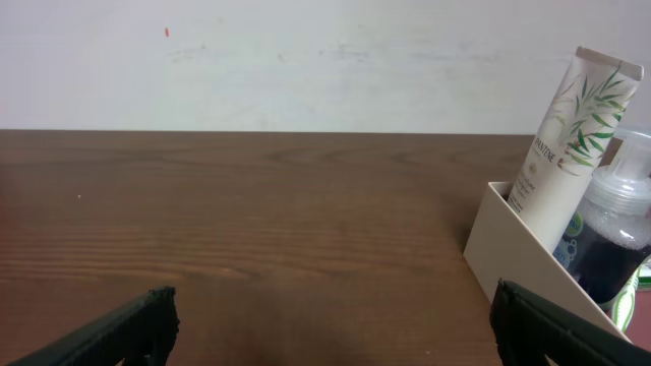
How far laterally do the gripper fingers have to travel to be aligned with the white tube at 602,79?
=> Right by 17.6 cm
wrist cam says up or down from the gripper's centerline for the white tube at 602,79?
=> Up
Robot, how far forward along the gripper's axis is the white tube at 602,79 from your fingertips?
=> 14.7 cm
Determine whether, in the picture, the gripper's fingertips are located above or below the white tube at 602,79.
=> Below
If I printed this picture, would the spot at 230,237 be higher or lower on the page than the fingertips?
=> Higher
